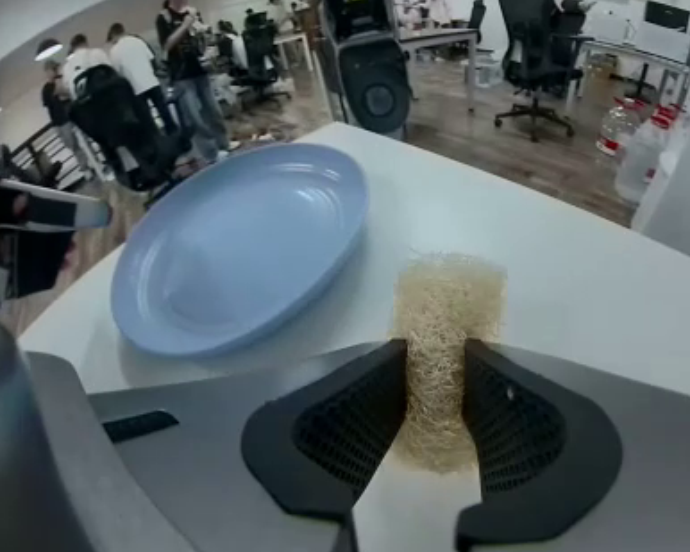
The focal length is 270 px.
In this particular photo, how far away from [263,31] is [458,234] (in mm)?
3683

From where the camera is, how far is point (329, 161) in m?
0.276

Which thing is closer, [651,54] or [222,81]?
[651,54]

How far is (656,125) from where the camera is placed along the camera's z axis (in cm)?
59.7

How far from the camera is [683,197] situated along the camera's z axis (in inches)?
17.43

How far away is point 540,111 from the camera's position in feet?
4.896

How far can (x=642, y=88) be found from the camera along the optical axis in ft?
5.091

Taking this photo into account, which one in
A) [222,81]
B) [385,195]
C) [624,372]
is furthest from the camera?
[222,81]

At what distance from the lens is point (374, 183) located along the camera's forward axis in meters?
0.282

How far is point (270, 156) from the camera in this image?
314 millimetres

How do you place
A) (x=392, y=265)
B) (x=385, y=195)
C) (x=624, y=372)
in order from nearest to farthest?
1. (x=624, y=372)
2. (x=392, y=265)
3. (x=385, y=195)

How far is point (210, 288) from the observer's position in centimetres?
24.0

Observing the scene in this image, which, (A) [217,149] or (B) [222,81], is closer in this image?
(A) [217,149]

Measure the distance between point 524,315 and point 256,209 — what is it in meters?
0.276

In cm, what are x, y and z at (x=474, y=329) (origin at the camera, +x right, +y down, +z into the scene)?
(4.9, 2.3, 9.9)

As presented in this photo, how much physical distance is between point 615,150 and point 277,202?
1.877m

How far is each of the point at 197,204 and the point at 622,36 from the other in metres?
2.718

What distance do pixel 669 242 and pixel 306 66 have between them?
6.191m

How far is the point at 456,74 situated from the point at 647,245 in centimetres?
399.1

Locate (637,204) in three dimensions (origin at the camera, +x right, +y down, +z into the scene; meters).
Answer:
(1.605, -0.321, 0.898)

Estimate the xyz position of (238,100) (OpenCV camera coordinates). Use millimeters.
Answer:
(-1597, -2246, 3286)

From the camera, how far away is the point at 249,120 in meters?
3.064

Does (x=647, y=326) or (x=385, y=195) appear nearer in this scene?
(x=647, y=326)
